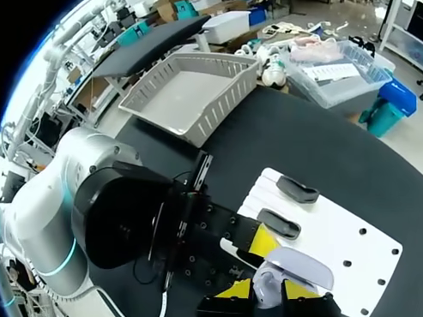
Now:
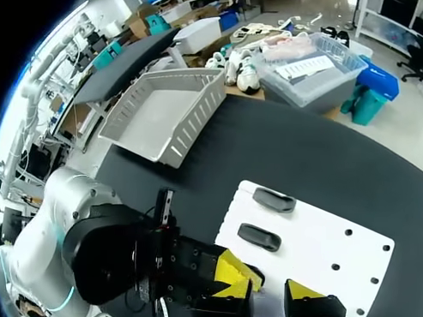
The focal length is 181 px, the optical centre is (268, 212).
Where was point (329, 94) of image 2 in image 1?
[352, 101]
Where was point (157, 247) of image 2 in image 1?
[187, 210]
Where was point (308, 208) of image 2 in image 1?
[327, 203]
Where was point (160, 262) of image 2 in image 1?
[184, 230]
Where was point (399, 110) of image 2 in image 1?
[414, 127]
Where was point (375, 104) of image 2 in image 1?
[391, 117]
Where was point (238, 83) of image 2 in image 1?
[264, 78]
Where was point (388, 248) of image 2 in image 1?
[397, 251]
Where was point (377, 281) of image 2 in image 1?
[384, 283]
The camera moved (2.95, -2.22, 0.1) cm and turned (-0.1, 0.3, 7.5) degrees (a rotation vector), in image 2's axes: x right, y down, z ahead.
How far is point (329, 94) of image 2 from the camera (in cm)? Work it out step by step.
Same point in image 1: (352, 101)
Lens distortion: too large to triangulate
Estimated depth ≈ 51.1 cm
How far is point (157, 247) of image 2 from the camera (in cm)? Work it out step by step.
Same point in image 1: (187, 210)
Lens distortion: too large to triangulate
Estimated depth ≈ 12.8 cm
